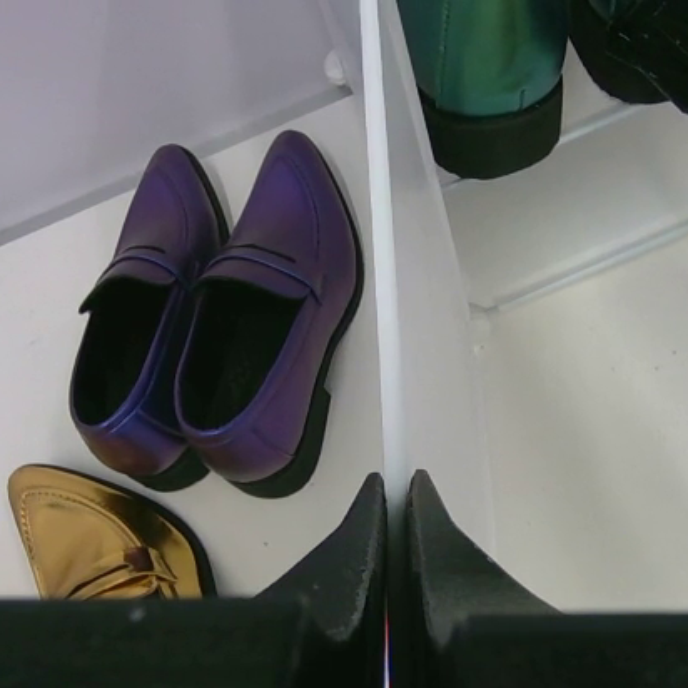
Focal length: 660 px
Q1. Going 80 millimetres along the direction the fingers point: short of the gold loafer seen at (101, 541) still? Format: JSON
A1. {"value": true}

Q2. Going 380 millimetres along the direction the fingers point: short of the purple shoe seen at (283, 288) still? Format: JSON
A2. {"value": false}

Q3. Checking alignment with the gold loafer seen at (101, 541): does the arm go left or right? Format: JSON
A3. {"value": "left"}

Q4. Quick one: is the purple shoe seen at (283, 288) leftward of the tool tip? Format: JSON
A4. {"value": true}

